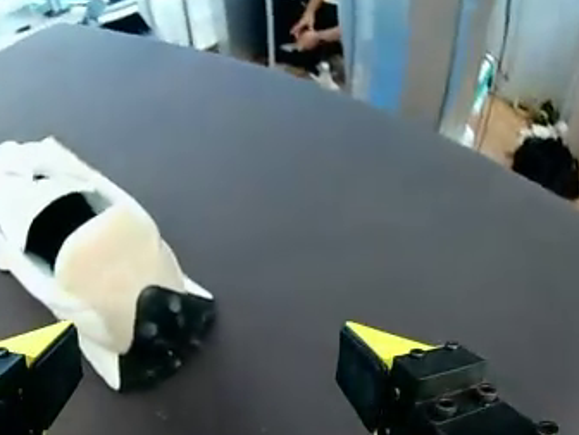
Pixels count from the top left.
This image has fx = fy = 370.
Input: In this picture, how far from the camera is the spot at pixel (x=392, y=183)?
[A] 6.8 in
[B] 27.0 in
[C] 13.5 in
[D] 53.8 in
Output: [C] 13.5 in
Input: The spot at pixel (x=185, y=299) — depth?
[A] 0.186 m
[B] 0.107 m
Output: [A] 0.186 m
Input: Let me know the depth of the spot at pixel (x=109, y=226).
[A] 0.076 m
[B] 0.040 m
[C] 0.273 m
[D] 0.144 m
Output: [D] 0.144 m
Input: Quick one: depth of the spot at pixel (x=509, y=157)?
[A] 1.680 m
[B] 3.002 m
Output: [A] 1.680 m
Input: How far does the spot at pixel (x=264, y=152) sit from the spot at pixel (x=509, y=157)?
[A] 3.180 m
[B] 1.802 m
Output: [B] 1.802 m
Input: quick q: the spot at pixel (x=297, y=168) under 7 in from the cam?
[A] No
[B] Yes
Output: [A] No
